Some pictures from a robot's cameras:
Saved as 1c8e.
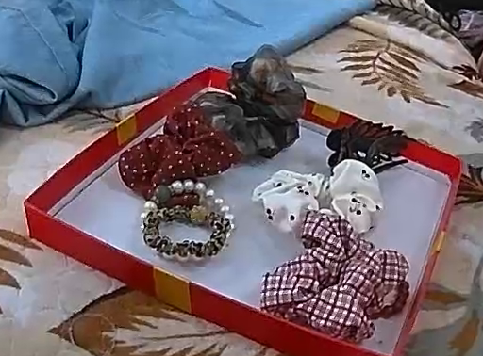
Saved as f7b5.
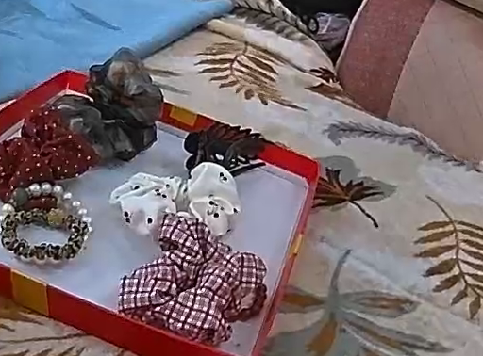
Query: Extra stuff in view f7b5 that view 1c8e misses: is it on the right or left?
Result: right
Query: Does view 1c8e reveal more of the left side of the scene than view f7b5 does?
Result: yes
